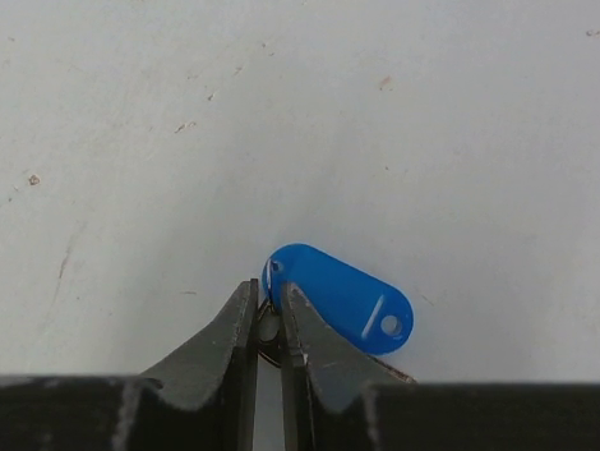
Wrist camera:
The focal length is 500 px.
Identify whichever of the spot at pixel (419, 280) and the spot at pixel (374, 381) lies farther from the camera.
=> The spot at pixel (419, 280) sits farther back.
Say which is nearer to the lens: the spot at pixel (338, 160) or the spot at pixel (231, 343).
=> The spot at pixel (231, 343) is in front.
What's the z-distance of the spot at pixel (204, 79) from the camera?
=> Depth: 190 mm.
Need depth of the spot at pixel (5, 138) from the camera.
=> Around 185 mm.
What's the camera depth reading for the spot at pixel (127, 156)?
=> Roughly 180 mm.
